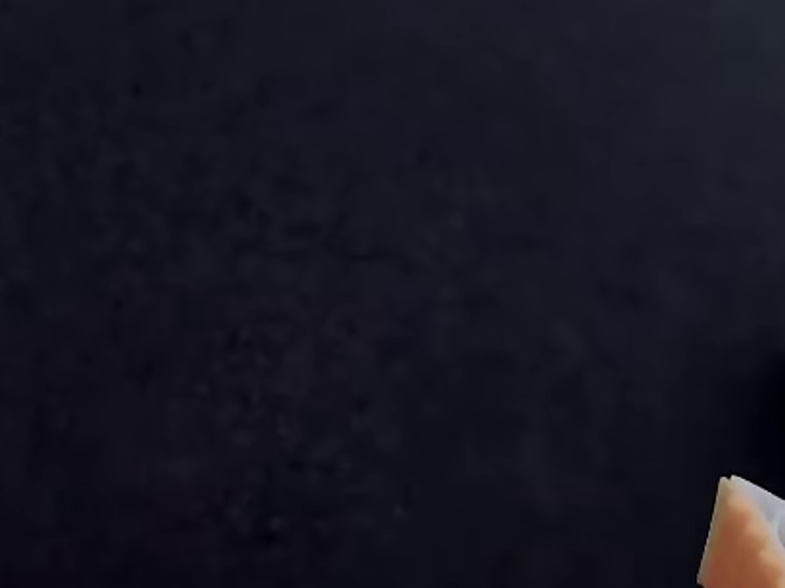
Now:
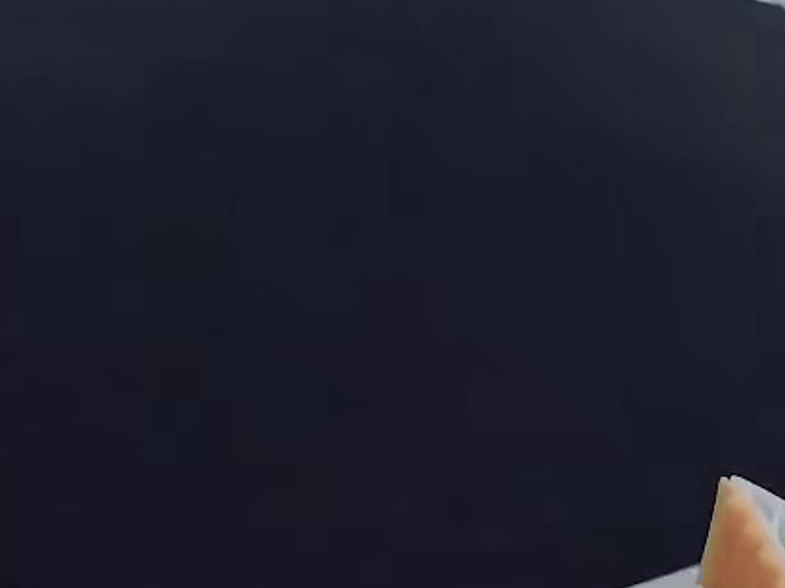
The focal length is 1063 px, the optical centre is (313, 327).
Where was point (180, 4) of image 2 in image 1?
out of view
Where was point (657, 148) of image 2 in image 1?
out of view
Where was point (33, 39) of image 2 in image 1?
out of view
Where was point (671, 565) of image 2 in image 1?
out of view
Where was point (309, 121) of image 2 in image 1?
out of view
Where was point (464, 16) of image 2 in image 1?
out of view
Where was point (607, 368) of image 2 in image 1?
out of view
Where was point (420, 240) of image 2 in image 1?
out of view
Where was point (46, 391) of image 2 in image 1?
out of view
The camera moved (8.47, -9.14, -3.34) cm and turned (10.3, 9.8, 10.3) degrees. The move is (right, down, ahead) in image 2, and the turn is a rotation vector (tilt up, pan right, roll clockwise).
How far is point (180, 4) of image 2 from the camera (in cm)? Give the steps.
Match in image 1: out of view, so can't triangulate
Depth ≈ 57.0 cm
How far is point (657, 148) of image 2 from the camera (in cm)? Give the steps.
Match in image 1: out of view, so can't triangulate
Depth ≈ 63.5 cm
